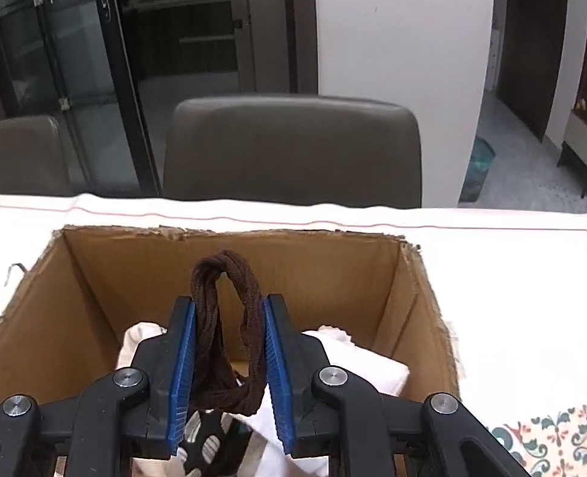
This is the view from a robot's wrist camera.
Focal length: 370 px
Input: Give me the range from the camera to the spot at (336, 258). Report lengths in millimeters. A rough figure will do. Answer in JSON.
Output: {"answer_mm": 230}
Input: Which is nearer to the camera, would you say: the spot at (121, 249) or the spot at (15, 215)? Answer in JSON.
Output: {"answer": "spot at (121, 249)"}
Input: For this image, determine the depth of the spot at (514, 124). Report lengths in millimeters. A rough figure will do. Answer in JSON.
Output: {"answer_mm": 2458}
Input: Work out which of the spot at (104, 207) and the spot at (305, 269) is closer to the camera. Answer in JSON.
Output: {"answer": "spot at (305, 269)"}
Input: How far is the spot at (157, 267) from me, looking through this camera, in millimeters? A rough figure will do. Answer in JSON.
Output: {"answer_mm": 238}
